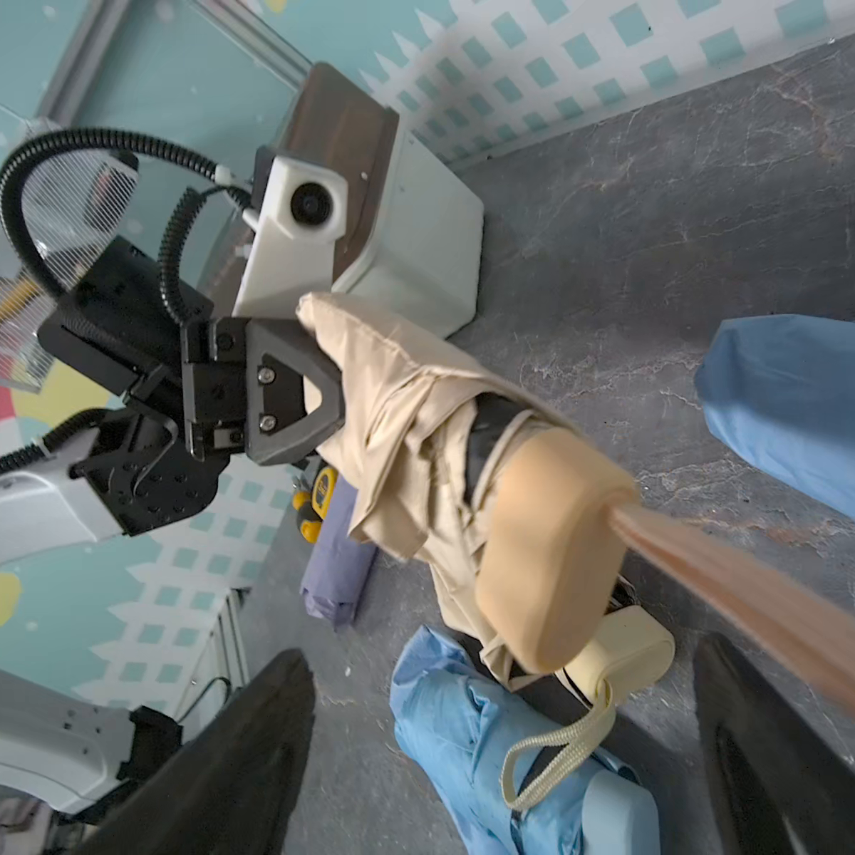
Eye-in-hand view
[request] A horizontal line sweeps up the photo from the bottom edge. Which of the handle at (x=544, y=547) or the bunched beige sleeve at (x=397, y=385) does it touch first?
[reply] The handle
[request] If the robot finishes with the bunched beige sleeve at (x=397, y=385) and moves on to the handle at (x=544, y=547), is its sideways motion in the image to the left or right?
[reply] Right
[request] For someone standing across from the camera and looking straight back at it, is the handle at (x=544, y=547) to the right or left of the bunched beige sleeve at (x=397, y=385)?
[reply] Left
